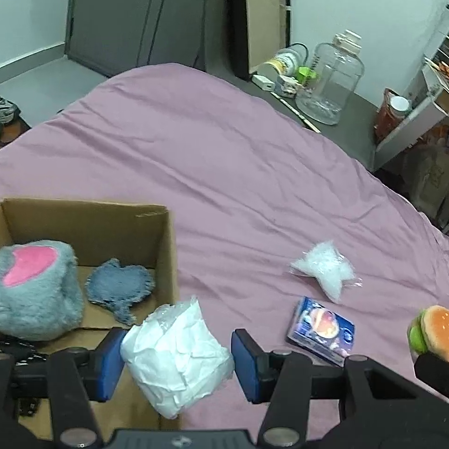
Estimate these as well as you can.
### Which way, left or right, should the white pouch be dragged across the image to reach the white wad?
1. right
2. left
2

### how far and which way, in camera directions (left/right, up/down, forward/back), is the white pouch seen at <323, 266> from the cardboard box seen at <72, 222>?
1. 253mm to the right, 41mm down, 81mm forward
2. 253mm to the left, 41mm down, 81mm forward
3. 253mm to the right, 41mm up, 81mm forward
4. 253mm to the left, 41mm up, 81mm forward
1

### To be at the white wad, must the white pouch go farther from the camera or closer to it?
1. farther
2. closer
2

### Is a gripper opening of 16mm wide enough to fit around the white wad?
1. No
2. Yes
1

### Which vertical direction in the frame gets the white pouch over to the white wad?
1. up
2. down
2

